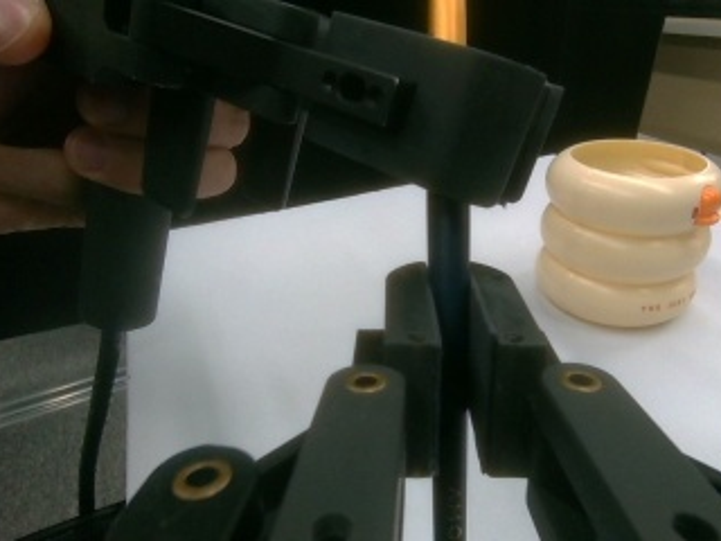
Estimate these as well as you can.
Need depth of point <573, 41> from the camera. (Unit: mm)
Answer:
1001 millimetres.
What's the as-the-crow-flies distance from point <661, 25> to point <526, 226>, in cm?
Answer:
99.3 centimetres.
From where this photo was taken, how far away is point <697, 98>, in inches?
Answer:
57.5 inches.
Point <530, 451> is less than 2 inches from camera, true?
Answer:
No.
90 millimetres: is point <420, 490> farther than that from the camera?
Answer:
Yes.
